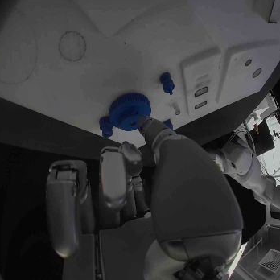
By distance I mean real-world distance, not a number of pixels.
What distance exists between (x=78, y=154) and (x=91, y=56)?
197 mm

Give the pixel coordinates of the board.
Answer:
[60,9]

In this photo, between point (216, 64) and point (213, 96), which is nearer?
point (216, 64)

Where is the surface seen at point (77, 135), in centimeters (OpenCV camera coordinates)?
(-10.7, -0.8, 17.2)

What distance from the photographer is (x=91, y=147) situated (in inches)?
8.91

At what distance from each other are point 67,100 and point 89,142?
0.338 ft

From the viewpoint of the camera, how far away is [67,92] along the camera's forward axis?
0.101 m

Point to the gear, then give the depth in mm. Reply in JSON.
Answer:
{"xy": [129, 110], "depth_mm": 140}

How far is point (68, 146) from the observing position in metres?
0.192

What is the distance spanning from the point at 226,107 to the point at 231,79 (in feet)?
0.402

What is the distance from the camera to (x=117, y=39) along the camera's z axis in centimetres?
7.7

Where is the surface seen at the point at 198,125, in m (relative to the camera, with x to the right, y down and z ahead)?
(0.168, -0.038, 0.284)

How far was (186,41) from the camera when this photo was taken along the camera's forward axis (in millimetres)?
86

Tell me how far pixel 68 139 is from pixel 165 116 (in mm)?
184

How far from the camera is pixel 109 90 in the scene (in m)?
0.121

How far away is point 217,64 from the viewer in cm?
10.2

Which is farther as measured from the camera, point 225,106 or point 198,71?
point 225,106

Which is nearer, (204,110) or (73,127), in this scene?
(73,127)

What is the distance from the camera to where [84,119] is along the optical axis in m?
0.146
